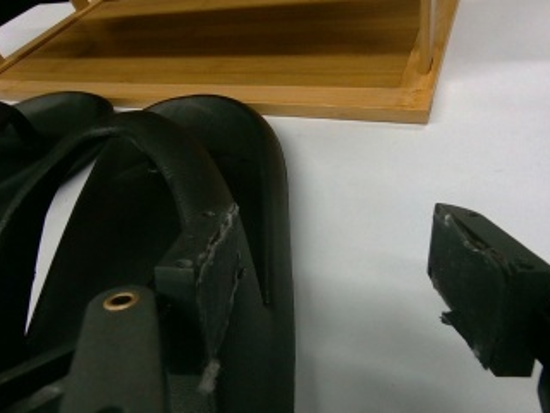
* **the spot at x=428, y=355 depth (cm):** 12.7
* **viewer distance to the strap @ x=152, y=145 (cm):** 14.3
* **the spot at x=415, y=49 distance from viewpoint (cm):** 23.5
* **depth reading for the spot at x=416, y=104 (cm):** 20.0
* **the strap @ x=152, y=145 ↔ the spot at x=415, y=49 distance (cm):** 18.3
